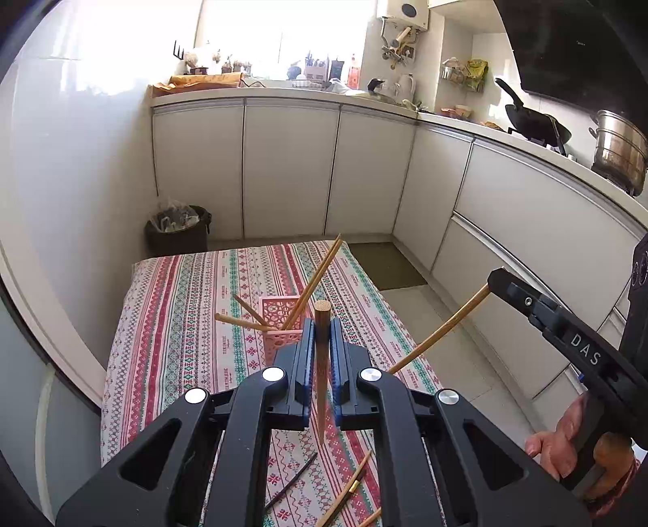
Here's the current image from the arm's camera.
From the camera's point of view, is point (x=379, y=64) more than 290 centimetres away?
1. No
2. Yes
1
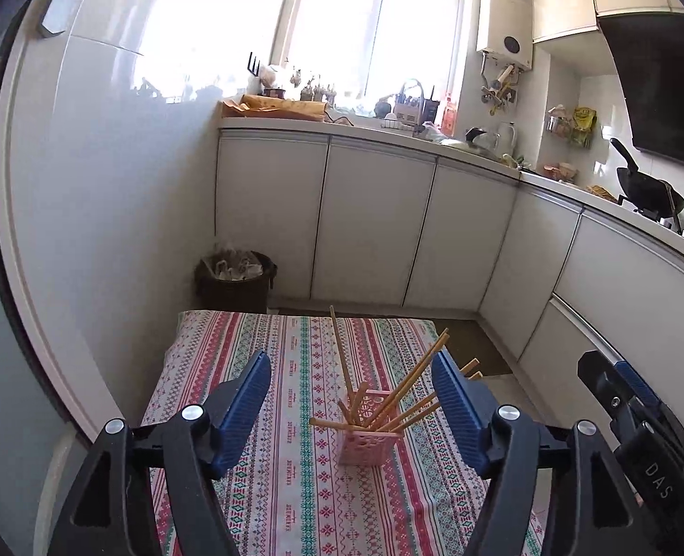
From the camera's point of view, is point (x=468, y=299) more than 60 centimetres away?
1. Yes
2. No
1
